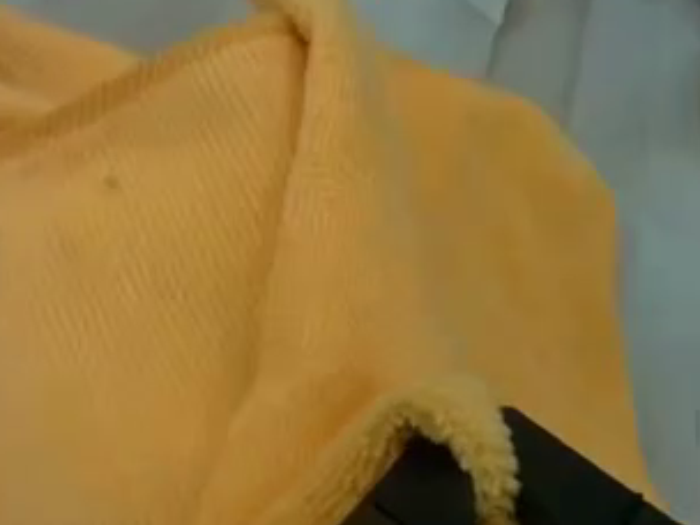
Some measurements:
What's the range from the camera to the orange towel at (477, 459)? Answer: 8.4 cm.
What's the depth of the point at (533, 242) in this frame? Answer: 26.6 cm.
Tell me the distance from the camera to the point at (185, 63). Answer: 15.8 cm.
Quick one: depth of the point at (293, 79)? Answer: 15.9 cm.
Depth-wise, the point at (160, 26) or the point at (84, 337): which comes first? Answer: The point at (84, 337).
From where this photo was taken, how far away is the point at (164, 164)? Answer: 15.5 cm.
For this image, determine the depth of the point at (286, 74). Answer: 15.8 cm.
